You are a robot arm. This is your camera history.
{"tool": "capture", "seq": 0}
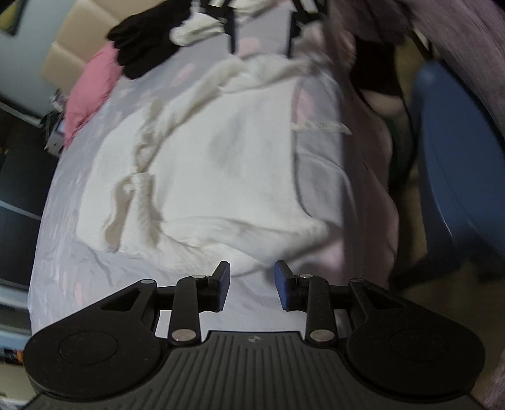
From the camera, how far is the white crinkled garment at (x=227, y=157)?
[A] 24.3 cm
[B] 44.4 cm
[A]
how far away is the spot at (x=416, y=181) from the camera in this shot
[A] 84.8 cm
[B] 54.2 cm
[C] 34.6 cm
[B]
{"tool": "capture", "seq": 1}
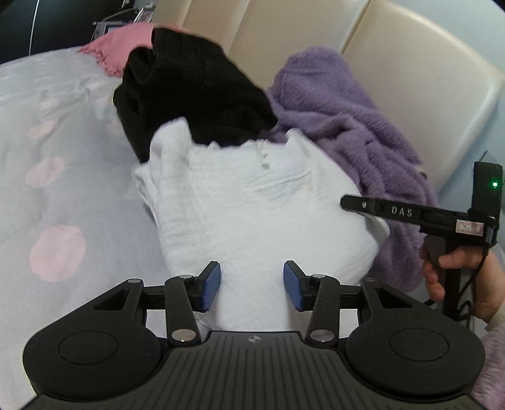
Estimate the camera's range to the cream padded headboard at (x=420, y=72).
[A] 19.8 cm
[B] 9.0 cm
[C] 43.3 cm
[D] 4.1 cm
[C]
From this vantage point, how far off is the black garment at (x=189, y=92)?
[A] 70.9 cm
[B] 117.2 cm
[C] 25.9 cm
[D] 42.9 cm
[C]
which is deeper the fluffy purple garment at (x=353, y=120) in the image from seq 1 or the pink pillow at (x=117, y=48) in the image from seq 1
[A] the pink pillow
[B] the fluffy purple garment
[A]
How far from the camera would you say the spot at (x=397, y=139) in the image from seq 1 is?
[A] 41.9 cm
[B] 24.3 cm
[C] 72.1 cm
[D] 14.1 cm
[A]
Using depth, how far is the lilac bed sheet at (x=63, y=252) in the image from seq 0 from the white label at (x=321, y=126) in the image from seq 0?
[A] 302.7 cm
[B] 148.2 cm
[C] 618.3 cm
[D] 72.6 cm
[D]
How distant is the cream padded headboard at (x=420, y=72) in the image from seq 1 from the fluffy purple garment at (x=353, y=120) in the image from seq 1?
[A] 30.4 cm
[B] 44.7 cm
[A]
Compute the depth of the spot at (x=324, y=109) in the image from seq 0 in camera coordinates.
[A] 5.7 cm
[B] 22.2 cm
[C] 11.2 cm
[B]
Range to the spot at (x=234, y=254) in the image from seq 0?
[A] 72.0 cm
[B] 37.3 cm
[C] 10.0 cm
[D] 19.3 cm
[D]
